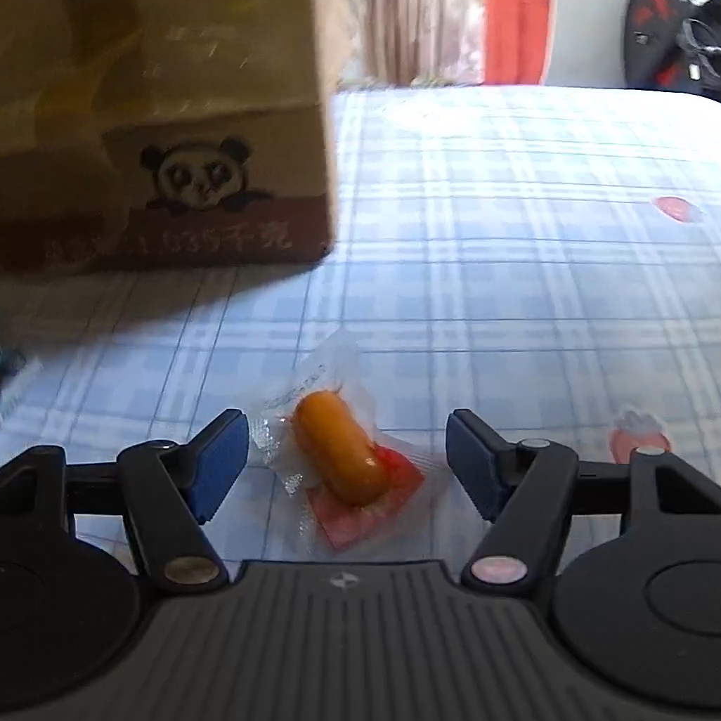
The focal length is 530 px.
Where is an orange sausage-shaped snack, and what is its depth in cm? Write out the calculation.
Pixel: (334, 443)
Edge pixels: (314, 466), (365, 431)
Span in the image = sqrt((365 - 314)^2 + (466 - 431)^2) = 62 px
Real span ≈ 2.0 cm
Distance from the camera = focal length * real span / span in the image = 530 * 2.0 / 62 = 17.1 cm
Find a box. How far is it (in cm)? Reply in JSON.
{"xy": [69, 53], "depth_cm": 16.6}
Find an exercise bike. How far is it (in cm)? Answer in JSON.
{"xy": [686, 40], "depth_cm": 65.0}
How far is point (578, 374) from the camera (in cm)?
18.5
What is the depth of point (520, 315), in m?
0.209
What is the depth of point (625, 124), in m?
0.328
